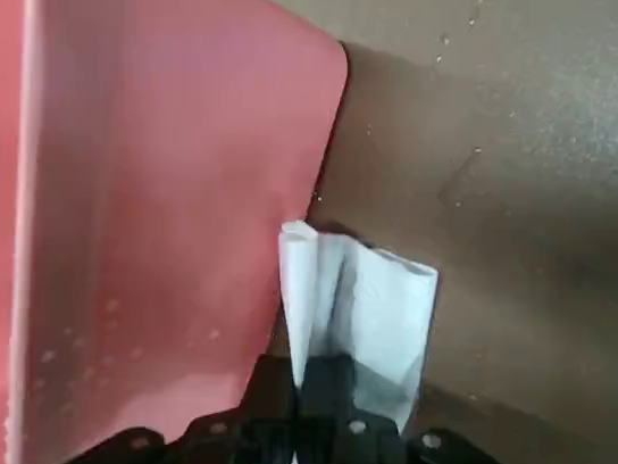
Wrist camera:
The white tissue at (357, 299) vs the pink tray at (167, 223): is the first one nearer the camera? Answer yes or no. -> no
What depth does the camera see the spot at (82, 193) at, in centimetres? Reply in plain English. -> Measured from the camera, the spot at (82, 193) is 9.1 centimetres away.
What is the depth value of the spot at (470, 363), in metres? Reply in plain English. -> From the lens, the spot at (470, 363) is about 0.135 metres away.
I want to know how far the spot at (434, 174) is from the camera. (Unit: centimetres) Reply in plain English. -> Measured from the camera, the spot at (434, 174) is 13.7 centimetres away.
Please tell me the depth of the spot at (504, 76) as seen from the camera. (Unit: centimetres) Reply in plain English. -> Looking through the camera, the spot at (504, 76) is about 12.1 centimetres away.
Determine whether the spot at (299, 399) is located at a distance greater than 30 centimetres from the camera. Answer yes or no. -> no
